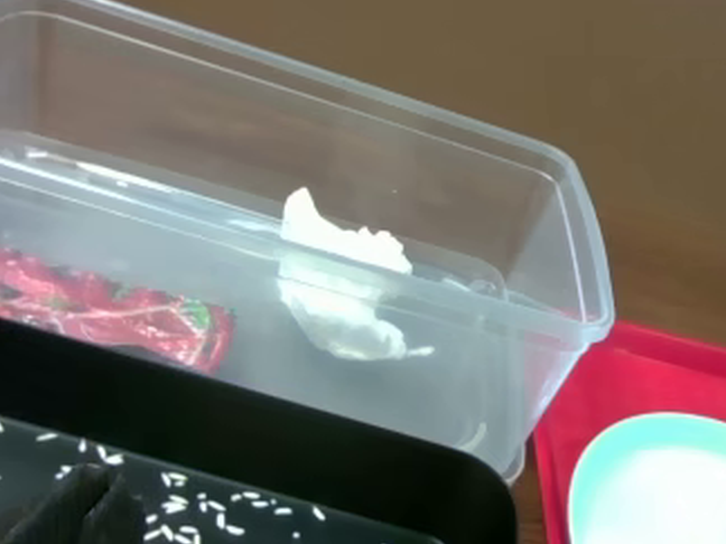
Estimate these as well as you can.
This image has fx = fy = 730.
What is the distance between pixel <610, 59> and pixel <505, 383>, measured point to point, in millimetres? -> about 371 mm
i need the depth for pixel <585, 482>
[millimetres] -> about 331 mm
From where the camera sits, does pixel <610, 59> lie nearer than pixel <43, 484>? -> no
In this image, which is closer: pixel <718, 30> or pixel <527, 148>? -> pixel <527, 148>
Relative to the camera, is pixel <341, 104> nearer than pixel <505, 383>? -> no
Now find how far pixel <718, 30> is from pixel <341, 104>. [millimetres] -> about 322 mm
